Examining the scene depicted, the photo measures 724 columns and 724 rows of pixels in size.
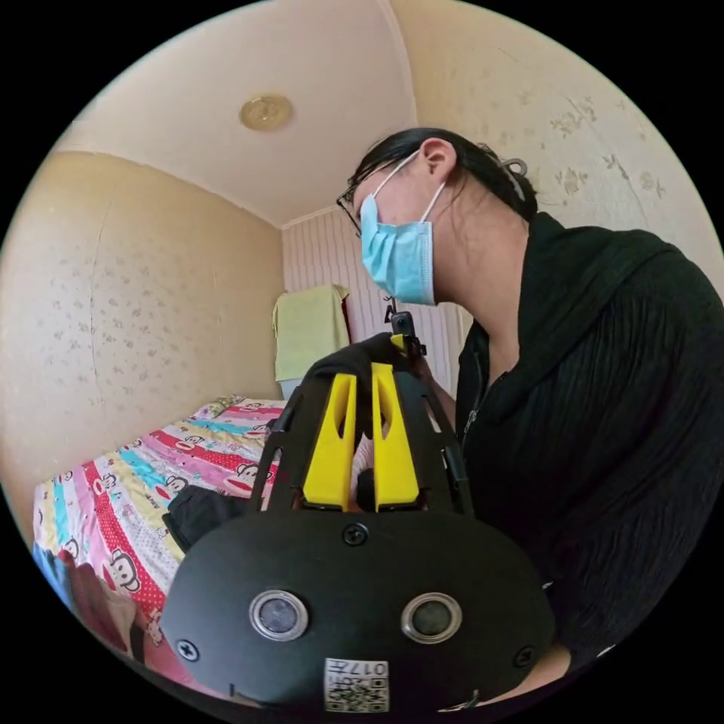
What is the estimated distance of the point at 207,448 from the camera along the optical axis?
1.050 meters

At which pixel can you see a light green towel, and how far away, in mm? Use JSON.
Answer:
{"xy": [308, 330], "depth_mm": 2713}

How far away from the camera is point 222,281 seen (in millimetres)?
1929

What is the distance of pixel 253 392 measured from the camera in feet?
7.934

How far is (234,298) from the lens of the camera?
2.121m

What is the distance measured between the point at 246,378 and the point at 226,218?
1975mm

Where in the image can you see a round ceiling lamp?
(265,111)

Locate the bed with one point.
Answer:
[113, 490]

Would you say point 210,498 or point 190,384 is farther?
point 190,384

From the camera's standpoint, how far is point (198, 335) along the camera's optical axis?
5.578 feet

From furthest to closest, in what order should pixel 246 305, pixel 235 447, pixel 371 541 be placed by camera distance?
pixel 246 305
pixel 235 447
pixel 371 541

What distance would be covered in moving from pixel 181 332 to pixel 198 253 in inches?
33.17

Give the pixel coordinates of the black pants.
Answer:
[348, 360]

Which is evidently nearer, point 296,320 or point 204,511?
point 204,511

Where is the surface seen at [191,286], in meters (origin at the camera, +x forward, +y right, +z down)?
(1.574, -1.680, -0.808)

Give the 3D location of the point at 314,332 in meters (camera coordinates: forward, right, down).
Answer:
(2.684, -0.637, -0.477)

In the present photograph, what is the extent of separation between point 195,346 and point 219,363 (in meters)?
0.347

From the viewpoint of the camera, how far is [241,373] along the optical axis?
7.392 ft

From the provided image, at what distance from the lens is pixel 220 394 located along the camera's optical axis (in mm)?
1946

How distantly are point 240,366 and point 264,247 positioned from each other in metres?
1.713

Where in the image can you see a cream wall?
(143, 302)

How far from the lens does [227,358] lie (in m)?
2.060
